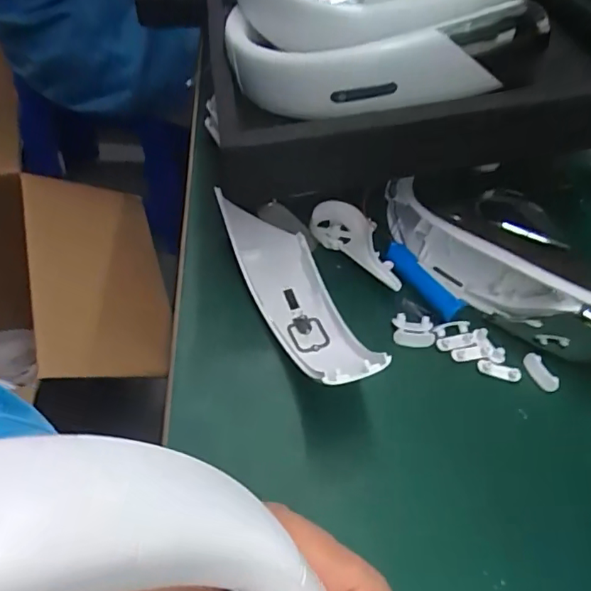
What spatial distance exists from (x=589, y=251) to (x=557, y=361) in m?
0.12

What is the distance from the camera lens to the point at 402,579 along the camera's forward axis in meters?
0.31

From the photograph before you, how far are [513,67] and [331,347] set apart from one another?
0.723ft

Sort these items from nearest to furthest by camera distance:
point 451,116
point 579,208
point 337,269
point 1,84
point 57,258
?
point 451,116 < point 337,269 < point 579,208 < point 57,258 < point 1,84

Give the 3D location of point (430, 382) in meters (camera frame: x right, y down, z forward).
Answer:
(0.088, 0.057, 0.351)

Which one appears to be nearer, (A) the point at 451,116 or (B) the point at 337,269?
(A) the point at 451,116

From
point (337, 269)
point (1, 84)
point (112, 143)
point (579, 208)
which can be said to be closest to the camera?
point (337, 269)

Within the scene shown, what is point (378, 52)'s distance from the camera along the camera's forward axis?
0.31 metres

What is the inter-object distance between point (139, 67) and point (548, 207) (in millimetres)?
863

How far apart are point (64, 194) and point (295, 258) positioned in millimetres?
761

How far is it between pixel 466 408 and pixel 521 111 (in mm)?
181

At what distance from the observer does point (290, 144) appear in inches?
11.87

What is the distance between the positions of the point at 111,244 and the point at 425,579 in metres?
0.85

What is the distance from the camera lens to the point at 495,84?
0.34 meters

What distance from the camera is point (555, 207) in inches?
18.42

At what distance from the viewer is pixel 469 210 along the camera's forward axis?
0.44 metres

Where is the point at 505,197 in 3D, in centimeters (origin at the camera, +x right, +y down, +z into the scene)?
(18.2, -8.5, 46.5)

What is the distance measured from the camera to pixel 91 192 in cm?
99.4

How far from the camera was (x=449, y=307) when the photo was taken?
1.201 feet

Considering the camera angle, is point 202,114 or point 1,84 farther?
point 1,84

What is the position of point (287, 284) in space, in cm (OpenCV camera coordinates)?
(-0.6, -0.8, 37.4)

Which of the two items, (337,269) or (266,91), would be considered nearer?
(266,91)

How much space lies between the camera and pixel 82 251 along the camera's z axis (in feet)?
3.34
